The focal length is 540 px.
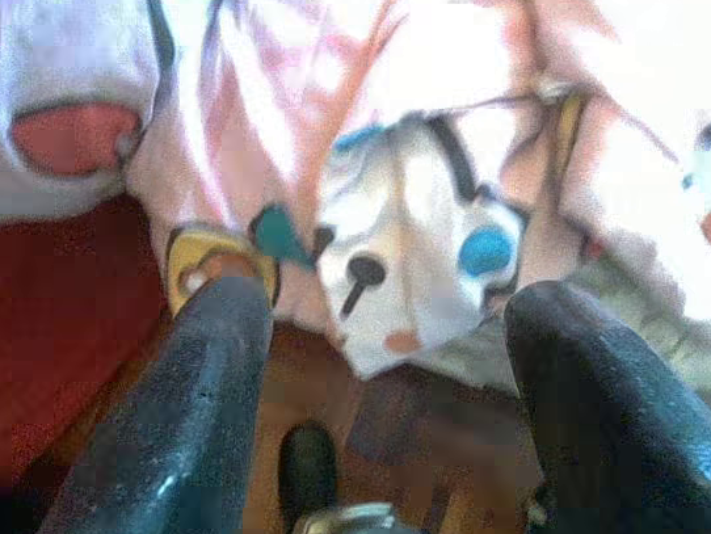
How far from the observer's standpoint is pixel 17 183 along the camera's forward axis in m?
0.263

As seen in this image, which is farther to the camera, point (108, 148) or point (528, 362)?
point (108, 148)

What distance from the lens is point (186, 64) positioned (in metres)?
0.261

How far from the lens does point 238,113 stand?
10.77 inches

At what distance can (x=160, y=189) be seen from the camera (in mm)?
294

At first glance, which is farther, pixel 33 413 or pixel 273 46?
pixel 33 413

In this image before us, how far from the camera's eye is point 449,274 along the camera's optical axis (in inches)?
10.30

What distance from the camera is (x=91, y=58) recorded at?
0.784 ft

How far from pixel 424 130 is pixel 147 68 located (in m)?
0.135

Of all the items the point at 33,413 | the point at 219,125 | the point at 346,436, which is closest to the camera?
the point at 219,125

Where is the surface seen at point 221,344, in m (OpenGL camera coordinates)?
(-0.019, -0.011, -0.072)

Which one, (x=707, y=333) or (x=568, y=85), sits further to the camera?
(x=707, y=333)

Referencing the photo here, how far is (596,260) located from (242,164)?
0.654 feet

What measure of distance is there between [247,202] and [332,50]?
9.0 cm

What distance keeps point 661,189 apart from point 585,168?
3.6 cm

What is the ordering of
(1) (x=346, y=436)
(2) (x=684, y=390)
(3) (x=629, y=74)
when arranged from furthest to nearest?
(1) (x=346, y=436)
(3) (x=629, y=74)
(2) (x=684, y=390)

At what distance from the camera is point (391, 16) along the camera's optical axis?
0.860ft

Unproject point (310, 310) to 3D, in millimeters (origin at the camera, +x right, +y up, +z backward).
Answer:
(-27, -26, -313)

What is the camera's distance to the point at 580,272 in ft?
0.985

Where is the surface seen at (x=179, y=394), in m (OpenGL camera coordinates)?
(-0.021, -0.015, -0.063)

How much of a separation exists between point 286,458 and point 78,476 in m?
0.633

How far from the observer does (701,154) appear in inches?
9.98

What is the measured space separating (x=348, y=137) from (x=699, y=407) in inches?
7.81
